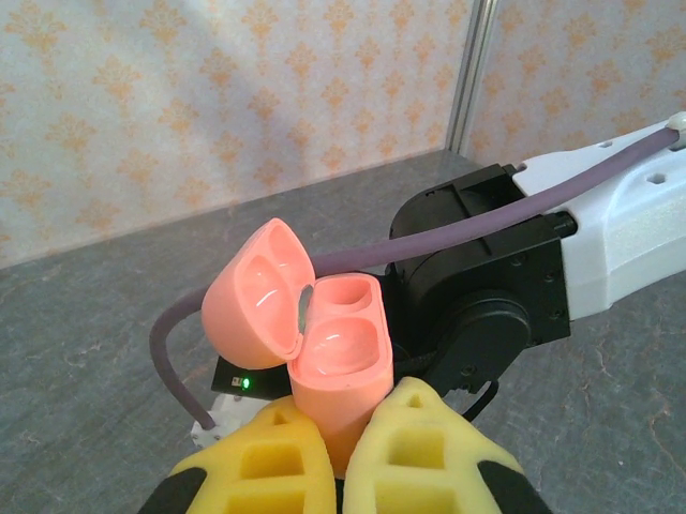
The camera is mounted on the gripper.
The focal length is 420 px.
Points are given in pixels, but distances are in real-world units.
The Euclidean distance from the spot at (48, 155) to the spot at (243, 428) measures 0.62 m.
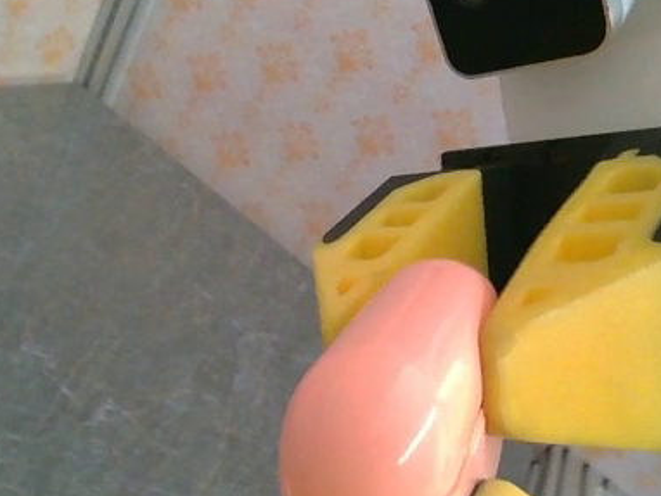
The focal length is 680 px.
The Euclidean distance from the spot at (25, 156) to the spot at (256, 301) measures 0.27 m.
